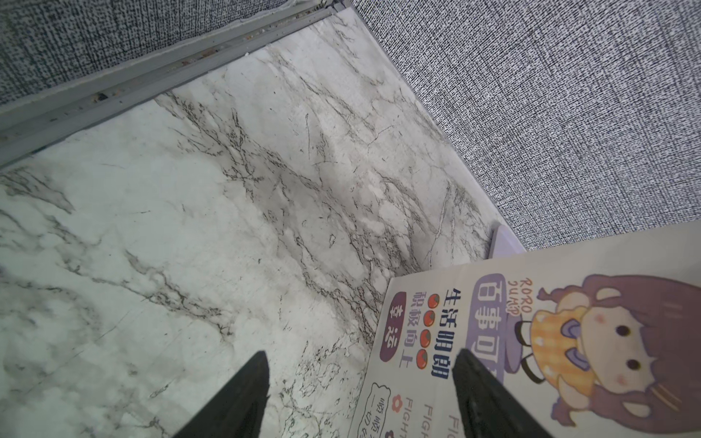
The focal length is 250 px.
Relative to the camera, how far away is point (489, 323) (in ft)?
0.60

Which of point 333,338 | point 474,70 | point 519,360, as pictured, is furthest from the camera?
point 474,70

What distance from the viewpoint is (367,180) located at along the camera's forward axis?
337 millimetres

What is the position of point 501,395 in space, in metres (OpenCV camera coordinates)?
(0.042, 0.047, 0.071)

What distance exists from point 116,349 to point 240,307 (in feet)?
0.26

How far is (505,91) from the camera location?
1.485 ft

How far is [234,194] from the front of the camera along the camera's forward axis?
0.23 m

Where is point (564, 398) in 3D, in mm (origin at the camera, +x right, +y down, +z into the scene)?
(112, 89, 132)

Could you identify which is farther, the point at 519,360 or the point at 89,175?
the point at 89,175

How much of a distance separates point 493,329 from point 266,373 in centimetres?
16.0

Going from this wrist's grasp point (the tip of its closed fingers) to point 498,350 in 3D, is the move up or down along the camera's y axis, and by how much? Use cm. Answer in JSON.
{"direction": "down", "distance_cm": 3.1}

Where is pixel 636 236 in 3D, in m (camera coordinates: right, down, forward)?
(0.166, 0.007, 0.145)

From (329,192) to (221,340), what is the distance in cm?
17.6

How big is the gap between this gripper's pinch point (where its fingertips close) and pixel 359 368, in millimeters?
196

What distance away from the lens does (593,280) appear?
14.8 cm

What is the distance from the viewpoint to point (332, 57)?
354mm

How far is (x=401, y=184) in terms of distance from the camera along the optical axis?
37.8 centimetres

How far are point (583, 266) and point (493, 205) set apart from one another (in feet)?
1.38

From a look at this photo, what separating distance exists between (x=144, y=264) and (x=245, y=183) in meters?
0.10

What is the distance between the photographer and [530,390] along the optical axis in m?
0.14

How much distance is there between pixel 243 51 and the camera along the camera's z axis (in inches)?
10.83

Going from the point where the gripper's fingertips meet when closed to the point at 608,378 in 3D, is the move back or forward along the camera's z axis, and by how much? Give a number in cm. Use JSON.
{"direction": "forward", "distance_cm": 2.8}

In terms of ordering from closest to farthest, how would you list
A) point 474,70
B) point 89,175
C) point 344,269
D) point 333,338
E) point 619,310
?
point 619,310 → point 89,175 → point 333,338 → point 344,269 → point 474,70

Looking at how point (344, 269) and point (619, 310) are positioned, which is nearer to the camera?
point (619, 310)

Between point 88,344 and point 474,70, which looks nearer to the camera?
point 88,344

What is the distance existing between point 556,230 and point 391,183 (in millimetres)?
454

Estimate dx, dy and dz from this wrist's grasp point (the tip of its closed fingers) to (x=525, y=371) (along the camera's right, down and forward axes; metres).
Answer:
(0.105, 0.035, 0.057)
